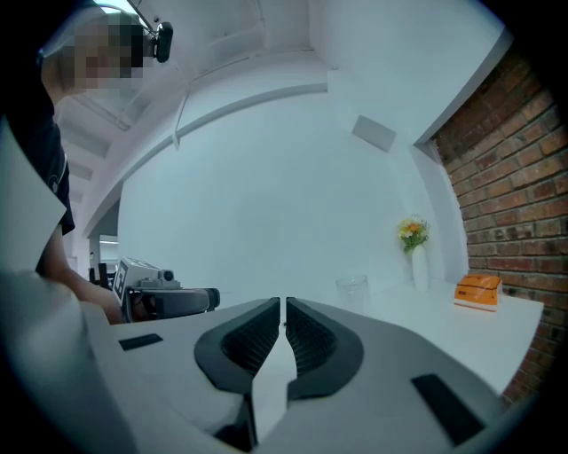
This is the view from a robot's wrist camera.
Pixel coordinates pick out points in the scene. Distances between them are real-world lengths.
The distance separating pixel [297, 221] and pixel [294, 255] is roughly 16.1 centimetres.
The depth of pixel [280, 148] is 67.7 centimetres.
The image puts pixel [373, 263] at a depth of 55.3 centimetres.
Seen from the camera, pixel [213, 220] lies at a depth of 67.4 centimetres.
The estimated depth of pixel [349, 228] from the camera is 58.6 centimetres.
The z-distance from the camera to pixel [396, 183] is 57.1 centimetres.
